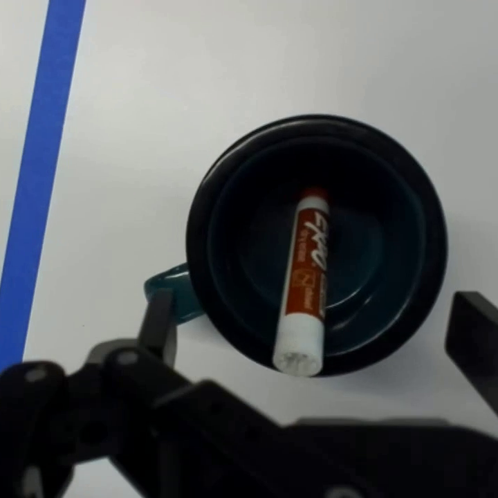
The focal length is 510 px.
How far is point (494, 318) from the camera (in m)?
0.14
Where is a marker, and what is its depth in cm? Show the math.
Position in the image: (307, 277)
Edge pixels: (285, 280), (326, 286)
Size in pixels = √((326 − 285)² + (286 − 280)²) = 41 px
Actual size ≈ 1.7 cm
Distance from the camera = focal length × actual size / size in pixels = 510 × 1.7 / 41 = 21.1 cm
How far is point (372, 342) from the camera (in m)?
0.20
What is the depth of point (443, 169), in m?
0.28
